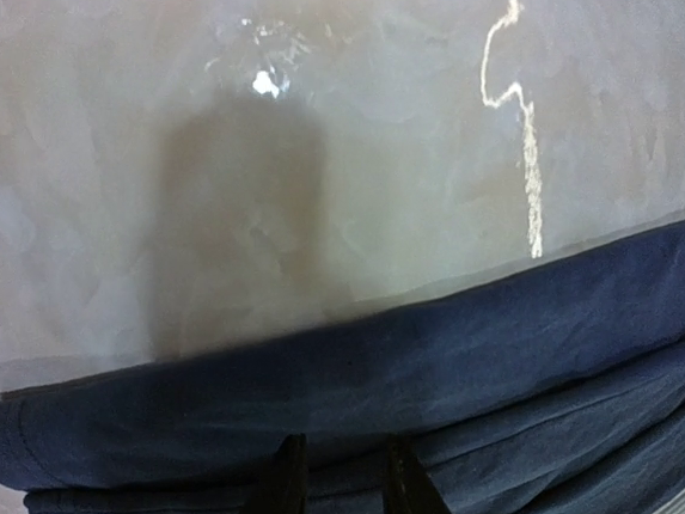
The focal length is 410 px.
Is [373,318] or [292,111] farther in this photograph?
[373,318]

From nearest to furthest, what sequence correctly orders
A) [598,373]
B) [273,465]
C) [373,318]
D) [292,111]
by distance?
[273,465] → [292,111] → [373,318] → [598,373]

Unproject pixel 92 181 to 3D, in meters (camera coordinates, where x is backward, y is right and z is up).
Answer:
(-0.092, -0.066, 0.020)

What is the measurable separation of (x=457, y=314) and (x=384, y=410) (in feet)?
0.12

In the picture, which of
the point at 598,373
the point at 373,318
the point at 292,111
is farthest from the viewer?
the point at 598,373

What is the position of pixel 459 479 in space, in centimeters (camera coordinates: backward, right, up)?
(-13.2, 4.3, -8.3)

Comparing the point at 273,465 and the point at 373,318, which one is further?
the point at 373,318

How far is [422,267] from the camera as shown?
11.8 cm

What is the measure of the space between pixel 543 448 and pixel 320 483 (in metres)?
0.09

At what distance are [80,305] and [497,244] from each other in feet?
0.42

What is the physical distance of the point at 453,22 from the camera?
9.8 centimetres

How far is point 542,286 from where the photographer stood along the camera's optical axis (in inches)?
5.00

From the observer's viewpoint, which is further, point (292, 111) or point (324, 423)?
point (324, 423)

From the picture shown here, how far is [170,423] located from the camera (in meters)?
0.11

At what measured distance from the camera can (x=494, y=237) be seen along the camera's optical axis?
12.1 cm

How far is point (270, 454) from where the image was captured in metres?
0.12

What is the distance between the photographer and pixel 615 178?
0.12 metres

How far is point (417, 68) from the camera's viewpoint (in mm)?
101

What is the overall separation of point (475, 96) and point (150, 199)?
9.4 cm

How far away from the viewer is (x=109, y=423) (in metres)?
0.10

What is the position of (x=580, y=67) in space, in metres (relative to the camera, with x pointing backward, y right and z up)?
(-0.109, 0.080, 0.063)

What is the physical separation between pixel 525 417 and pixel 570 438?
0.110ft

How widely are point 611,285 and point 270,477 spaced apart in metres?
0.14
